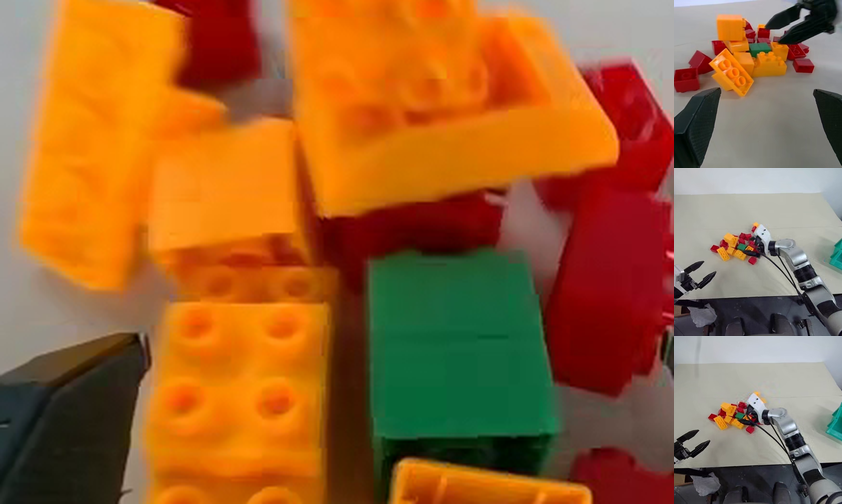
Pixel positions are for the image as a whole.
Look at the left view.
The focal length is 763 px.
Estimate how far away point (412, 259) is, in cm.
14.1
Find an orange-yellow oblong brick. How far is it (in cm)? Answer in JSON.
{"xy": [243, 438], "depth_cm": 12.0}
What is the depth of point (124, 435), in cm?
9.4
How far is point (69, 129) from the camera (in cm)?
15.4
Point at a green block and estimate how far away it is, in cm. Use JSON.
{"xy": [457, 352], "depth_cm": 12.8}
